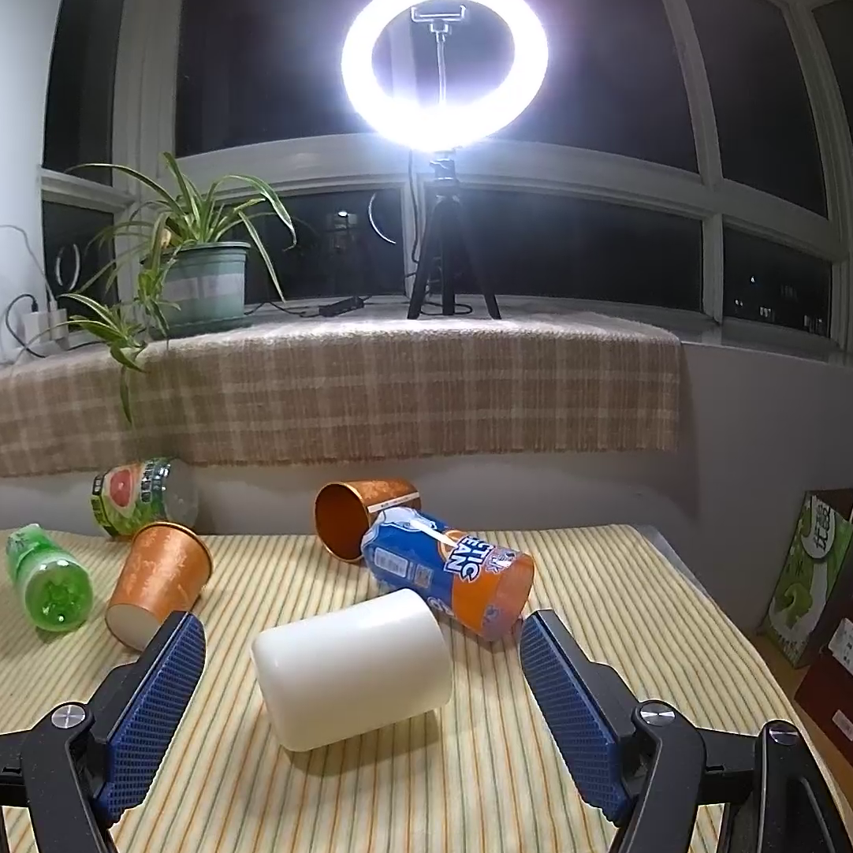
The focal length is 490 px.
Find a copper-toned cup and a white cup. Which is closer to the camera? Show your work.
Copper-toned cup: at (353, 515), depth ≈ 43.6 cm
White cup: at (353, 676), depth ≈ 22.2 cm
Compare the depths: 22.2 < 43.6
Closer to the camera: white cup
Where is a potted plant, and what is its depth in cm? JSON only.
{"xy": [195, 266], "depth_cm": 52.4}
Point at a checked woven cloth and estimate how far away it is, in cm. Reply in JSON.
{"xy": [373, 396], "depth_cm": 45.9}
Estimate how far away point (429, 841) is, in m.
0.183
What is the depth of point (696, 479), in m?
0.484
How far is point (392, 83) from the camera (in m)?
0.881
